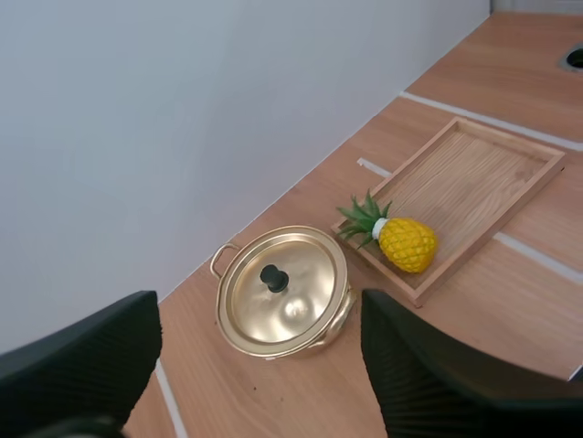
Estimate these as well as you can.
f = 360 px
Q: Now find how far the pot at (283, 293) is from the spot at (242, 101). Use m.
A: They're about 0.272 meters apart.
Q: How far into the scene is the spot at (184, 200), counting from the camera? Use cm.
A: Approximately 52.9 centimeters.
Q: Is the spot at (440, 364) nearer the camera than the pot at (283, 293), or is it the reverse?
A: The spot at (440, 364).
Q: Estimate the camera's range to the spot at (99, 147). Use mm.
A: I'd estimate 425 millimeters.
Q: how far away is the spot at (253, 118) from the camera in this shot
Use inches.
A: 20.6 inches, roughly.
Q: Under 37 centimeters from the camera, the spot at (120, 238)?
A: no
